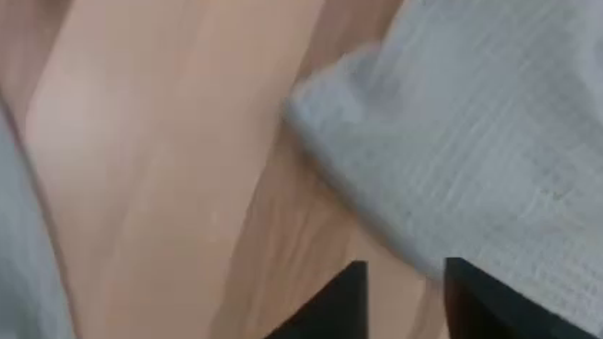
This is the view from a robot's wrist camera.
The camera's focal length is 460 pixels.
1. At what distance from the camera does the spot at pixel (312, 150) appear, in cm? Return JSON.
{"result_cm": 20.6}
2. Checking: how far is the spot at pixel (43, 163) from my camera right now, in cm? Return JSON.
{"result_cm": 18.7}
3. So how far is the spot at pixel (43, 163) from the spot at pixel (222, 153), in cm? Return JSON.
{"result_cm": 6.5}
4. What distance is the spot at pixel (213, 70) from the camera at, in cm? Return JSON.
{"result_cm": 19.9}
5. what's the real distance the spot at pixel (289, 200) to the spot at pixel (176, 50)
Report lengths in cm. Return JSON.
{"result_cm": 7.6}
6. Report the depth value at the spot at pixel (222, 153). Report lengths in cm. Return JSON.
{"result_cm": 19.9}
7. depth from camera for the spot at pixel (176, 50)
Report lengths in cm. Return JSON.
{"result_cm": 19.6}
